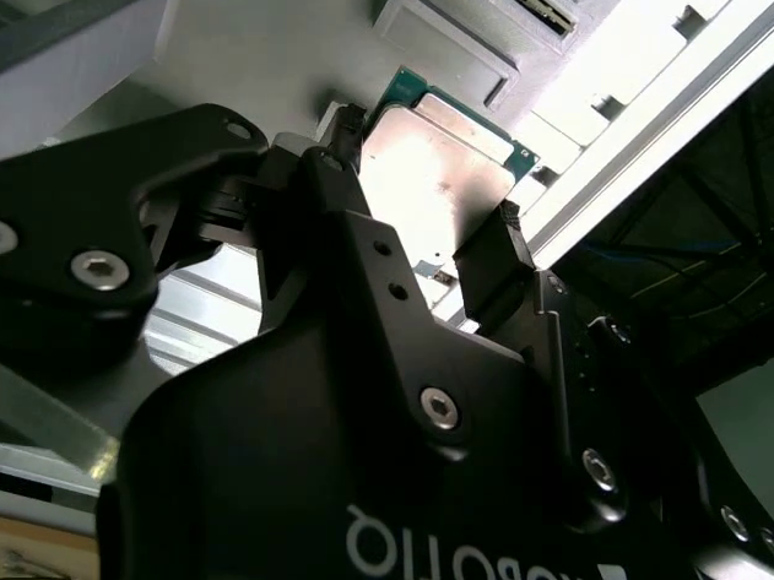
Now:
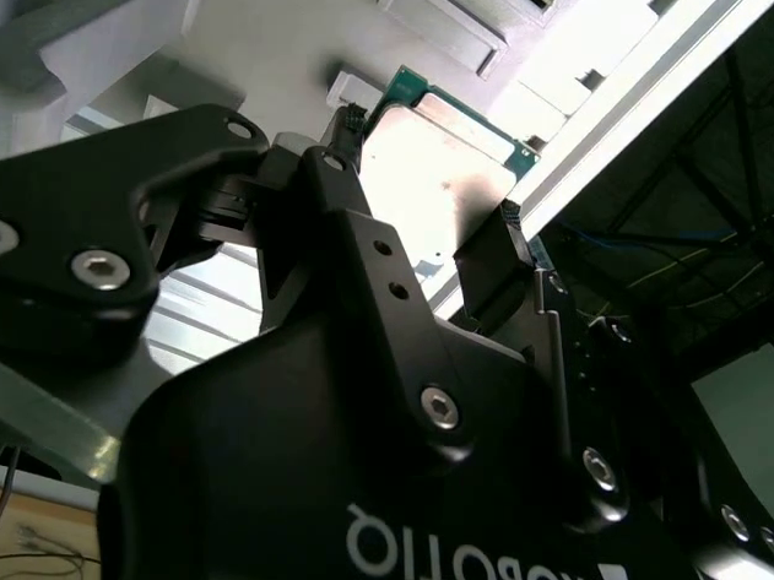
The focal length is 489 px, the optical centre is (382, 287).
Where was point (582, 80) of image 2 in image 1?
[598, 108]
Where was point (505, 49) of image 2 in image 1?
[517, 78]
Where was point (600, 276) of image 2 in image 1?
[601, 287]
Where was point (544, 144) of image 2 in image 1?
[557, 176]
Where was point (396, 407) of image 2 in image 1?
on the gripper
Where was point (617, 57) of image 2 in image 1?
[640, 85]
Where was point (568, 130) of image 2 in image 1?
[584, 161]
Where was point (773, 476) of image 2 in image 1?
out of view
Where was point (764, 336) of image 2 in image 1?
[770, 350]
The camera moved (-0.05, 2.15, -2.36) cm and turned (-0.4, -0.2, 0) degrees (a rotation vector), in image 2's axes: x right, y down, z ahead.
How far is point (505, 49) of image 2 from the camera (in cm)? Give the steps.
In image 1: (517, 78)
Lens distortion: small
Without the rotation = (517, 78) rotated by (0.4, 0.2, 0) degrees = (519, 74)
Parallax in y = 74 - 49 = 25 px
Pixels from centre = 74 - 287 = -213 px
Depth = (focal length · move down - pixels from centre · move ahead) / parallax = (489 · 2.15 - (-213) · (-2.36)) / 25 = (1051.35 - 502.68) / 25 = 548.67 / 25 = 21.9 cm
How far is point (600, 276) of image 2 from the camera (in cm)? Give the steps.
In image 1: (601, 287)
Lens distortion: small
Without the rotation = (601, 287) rotated by (0.4, 0.2, 0) degrees = (603, 284)
Parallax in y = 284 - 276 = 8 px, too small to triangulate
Depth ≈ 134.4 cm
